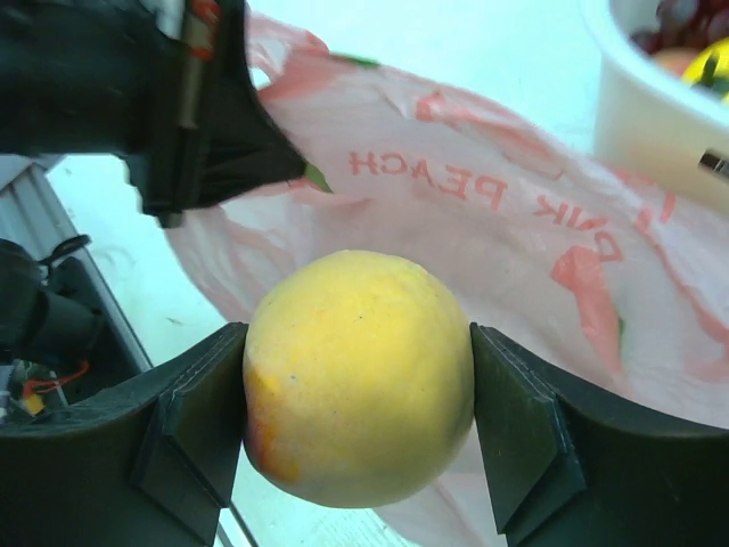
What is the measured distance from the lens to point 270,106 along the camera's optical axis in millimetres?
234

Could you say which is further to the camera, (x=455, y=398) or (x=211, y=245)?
(x=211, y=245)

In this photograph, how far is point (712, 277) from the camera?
23.3 cm

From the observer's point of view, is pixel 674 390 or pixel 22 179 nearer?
pixel 674 390

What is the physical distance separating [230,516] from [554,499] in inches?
12.50

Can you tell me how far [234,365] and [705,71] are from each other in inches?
11.41

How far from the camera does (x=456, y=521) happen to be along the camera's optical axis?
277mm

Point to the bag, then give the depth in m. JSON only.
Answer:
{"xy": [639, 194], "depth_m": 0.257}

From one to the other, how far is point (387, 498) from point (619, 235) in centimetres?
21.8

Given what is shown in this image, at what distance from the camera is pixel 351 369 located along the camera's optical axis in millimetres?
105

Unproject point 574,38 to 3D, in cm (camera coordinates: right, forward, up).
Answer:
(19.7, 41.2, 21.7)

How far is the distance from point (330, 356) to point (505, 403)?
0.139 feet

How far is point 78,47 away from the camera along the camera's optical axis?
0.499ft

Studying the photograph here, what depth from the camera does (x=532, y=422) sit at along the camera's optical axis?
8.7cm

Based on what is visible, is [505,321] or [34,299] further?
[34,299]

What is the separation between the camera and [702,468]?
0.047 m

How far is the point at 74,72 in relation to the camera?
0.152 meters

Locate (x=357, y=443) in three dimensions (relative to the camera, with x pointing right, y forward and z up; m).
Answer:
(-0.001, 0.102, -0.039)
